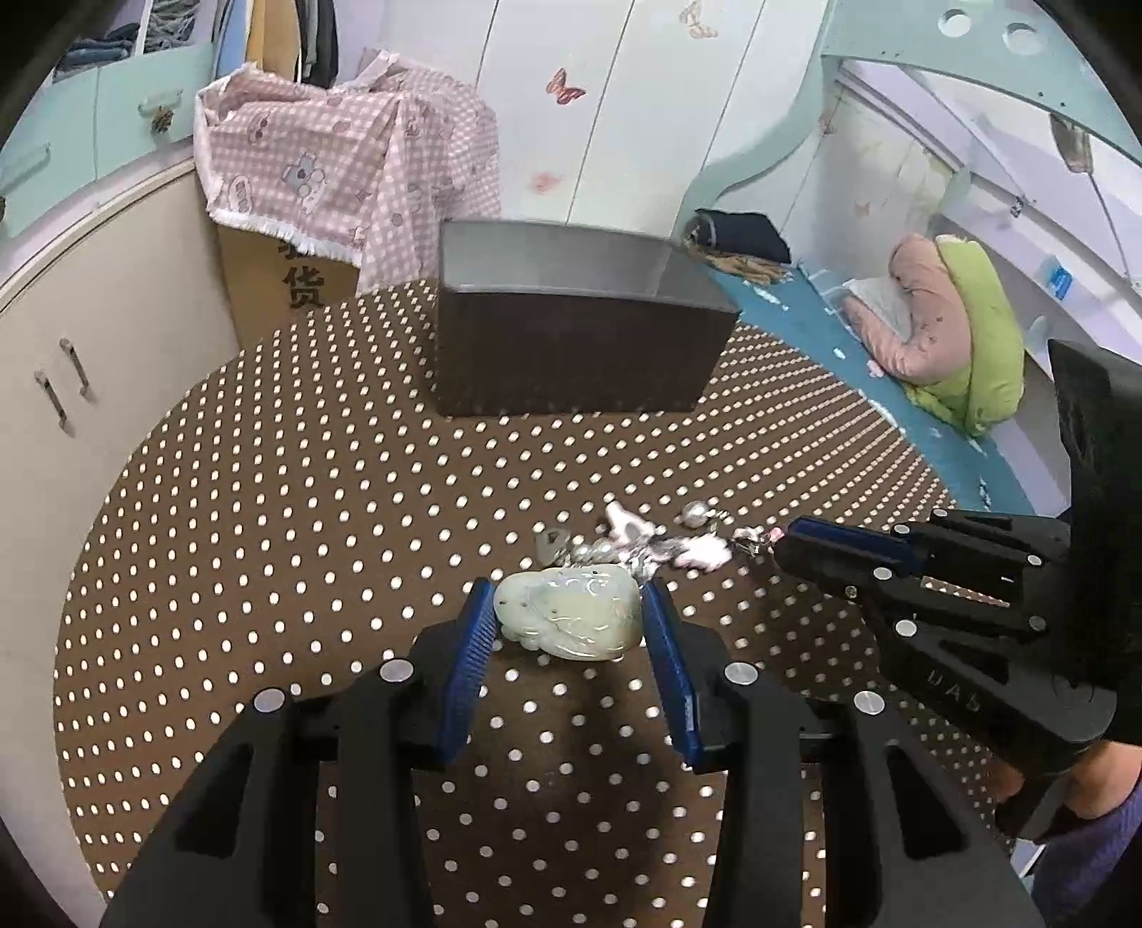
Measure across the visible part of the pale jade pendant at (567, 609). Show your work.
Actual size ≈ 2.7 cm
Endpoints: (565, 567), (571, 659)
Size in pixels = √((571 - 565)² + (659 - 567)²) = 92 px
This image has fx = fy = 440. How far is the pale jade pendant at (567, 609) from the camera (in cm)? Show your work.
Distance from the camera = focal length × actual size / size in pixels = 440 × 2.7 / 92 = 12.9 cm
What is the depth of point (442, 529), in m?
0.166
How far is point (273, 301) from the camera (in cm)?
75.5
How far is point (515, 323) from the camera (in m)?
0.173
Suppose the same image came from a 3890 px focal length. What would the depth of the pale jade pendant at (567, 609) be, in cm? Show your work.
Distance from the camera = focal length × actual size / size in pixels = 3890 × 2.7 / 92 = 114.2 cm
